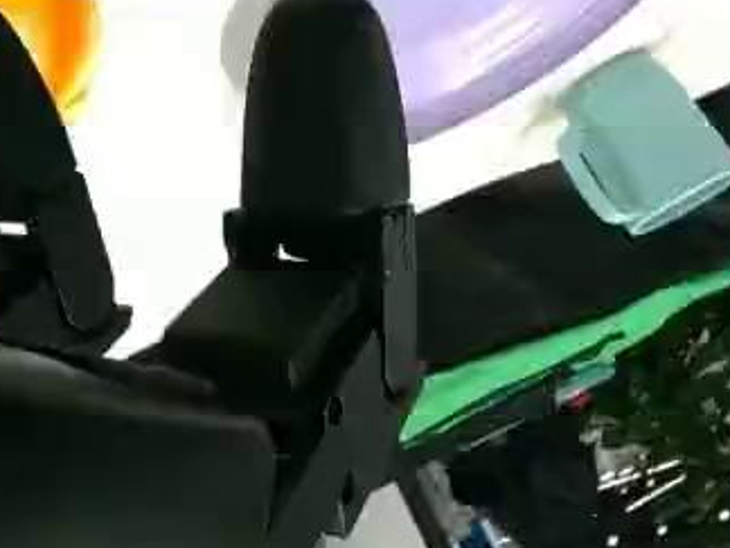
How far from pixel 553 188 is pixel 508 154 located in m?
0.479

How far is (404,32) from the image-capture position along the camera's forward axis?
35.6 centimetres

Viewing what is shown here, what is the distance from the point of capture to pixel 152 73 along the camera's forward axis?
0.295 meters

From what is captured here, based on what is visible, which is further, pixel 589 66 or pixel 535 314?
pixel 535 314

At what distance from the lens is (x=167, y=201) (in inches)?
15.57

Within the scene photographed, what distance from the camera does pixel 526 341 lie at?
3.317 ft

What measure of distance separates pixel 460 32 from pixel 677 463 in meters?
4.239

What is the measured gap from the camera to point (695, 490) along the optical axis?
4.273 metres

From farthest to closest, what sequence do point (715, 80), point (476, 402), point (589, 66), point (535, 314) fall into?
1. point (476, 402)
2. point (535, 314)
3. point (715, 80)
4. point (589, 66)

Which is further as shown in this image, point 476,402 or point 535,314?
point 476,402

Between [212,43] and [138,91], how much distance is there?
0.104 ft

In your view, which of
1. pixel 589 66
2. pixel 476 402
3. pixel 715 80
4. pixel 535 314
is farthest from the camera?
pixel 476 402

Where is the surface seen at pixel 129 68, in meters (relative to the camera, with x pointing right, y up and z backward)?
(-0.078, 0.069, -0.286)

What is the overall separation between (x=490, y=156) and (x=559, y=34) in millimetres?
193

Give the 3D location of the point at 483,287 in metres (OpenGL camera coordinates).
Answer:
(0.131, -0.014, -1.013)

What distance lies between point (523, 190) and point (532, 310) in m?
0.146

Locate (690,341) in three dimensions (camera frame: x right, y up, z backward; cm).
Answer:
(148.5, -30.3, -421.5)

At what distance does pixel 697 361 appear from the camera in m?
4.207

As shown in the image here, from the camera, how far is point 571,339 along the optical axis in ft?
3.539

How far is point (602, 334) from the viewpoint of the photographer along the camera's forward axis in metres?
1.176

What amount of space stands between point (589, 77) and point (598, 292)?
1.778 feet

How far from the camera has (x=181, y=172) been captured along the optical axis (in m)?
0.374

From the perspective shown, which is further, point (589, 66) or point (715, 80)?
point (715, 80)
